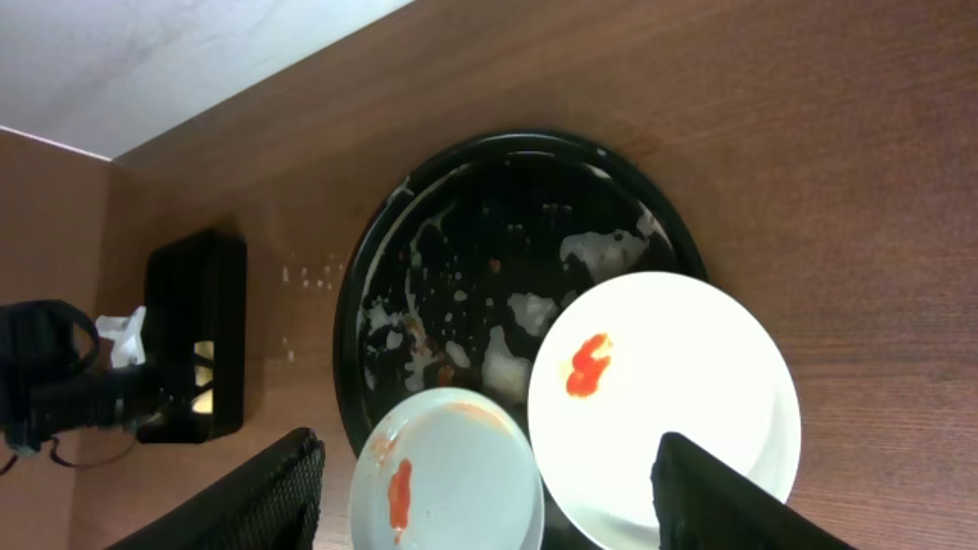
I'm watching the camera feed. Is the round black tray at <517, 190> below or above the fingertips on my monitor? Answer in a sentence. The round black tray at <517, 190> appears above the fingertips in the 2D image.
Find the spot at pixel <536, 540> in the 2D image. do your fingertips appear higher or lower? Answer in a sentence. In the 2D image, the fingertips appear higher than the spot at pixel <536, 540>.
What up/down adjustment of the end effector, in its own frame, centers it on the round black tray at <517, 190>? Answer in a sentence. It's 1.8 inches down in the gripper's frame.
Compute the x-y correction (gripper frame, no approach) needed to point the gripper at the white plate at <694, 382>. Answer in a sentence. Shift 5.5 inches to the right and 5.3 inches down.
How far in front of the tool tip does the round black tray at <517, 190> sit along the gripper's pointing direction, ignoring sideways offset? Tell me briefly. Looks like 14.3 inches.
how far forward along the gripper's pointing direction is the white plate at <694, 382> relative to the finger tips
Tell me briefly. Close to 8.0 inches.
